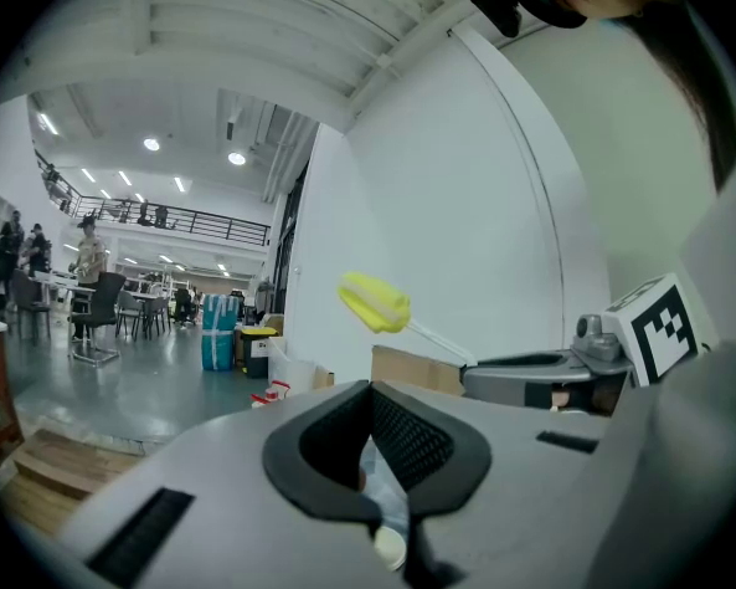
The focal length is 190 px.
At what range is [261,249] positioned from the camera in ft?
19.714

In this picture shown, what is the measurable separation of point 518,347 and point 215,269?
7.485 m

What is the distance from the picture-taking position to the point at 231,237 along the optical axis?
5410mm

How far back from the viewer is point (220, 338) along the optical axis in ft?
6.416

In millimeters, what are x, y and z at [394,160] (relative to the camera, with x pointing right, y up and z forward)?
(128, 660, 800)

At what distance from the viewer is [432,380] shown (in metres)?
0.496

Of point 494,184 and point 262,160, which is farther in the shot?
point 262,160

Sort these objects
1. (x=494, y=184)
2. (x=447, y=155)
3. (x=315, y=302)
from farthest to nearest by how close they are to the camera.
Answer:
(x=315, y=302), (x=447, y=155), (x=494, y=184)

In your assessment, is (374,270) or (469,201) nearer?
(469,201)

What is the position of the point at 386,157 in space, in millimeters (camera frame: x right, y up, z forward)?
(98, 728, 853)

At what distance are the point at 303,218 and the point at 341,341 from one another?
1760 millimetres

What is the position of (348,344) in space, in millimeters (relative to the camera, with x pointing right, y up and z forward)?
(-102, -259, 940)

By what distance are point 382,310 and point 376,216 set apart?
0.781 m

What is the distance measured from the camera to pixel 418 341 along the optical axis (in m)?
0.583

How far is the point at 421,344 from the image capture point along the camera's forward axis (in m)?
0.571

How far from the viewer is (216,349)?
6.287ft

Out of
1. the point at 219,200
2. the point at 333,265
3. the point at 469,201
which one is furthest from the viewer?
the point at 219,200

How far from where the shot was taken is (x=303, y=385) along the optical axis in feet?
3.726

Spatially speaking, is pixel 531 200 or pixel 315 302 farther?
pixel 315 302

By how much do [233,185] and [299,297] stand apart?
21.233ft

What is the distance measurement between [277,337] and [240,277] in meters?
5.263

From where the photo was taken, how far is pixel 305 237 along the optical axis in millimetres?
1877

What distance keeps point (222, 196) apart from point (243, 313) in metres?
4.112
